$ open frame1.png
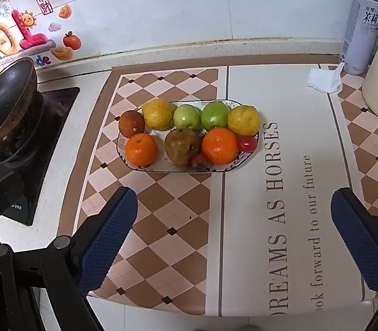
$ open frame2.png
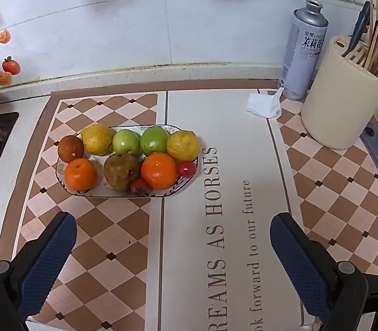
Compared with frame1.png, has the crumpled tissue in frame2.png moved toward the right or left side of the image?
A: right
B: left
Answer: B
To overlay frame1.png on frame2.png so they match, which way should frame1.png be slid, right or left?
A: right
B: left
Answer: B
